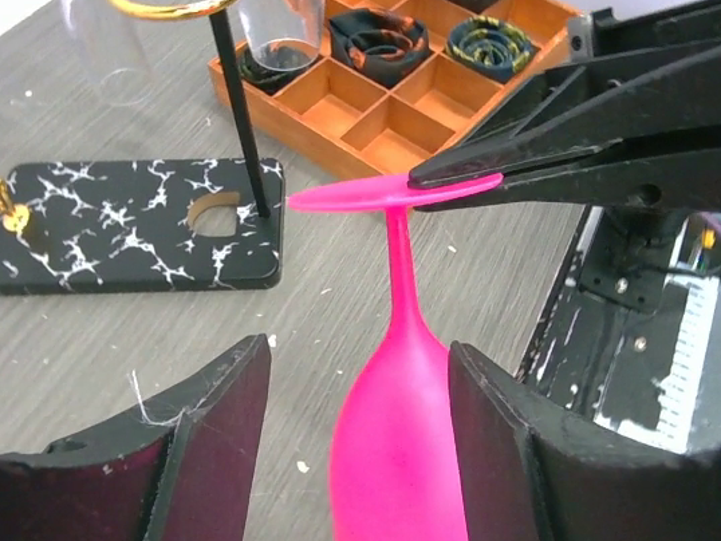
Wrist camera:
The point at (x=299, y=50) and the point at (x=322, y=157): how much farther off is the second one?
~7.7 cm
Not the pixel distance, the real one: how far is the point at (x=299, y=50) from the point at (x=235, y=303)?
~22.2 cm
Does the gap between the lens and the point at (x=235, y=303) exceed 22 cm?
yes
